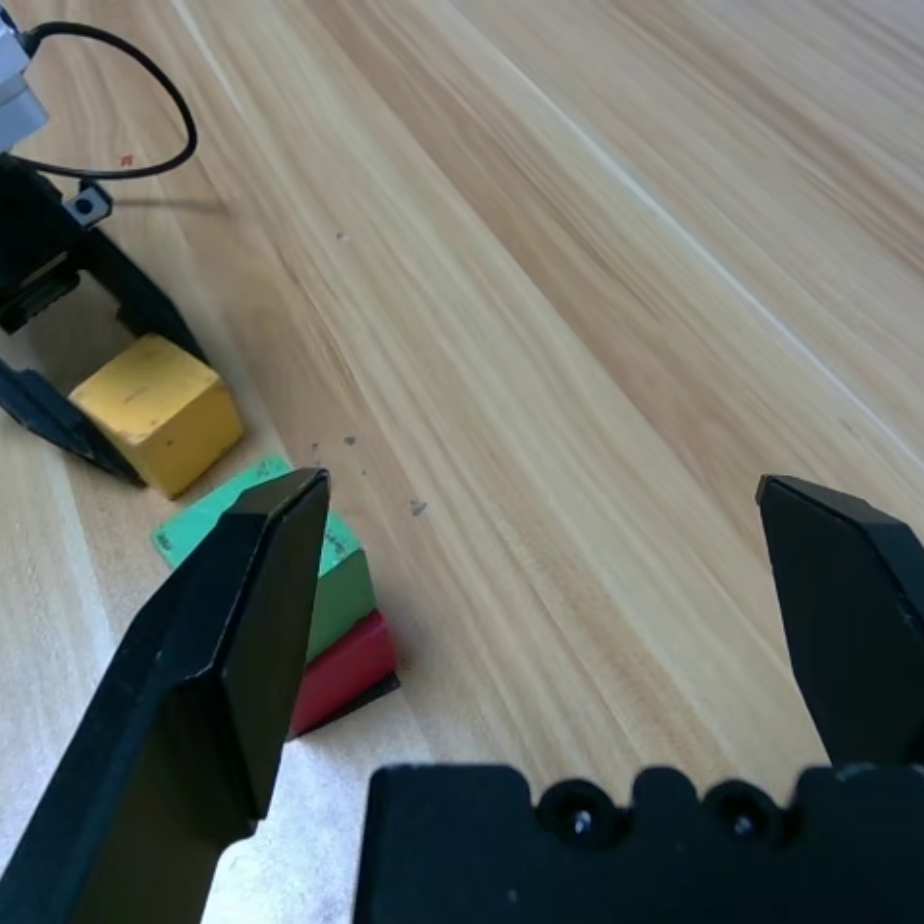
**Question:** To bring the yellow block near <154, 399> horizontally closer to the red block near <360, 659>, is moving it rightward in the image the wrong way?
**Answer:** no

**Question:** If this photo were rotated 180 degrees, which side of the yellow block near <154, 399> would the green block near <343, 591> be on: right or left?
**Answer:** left

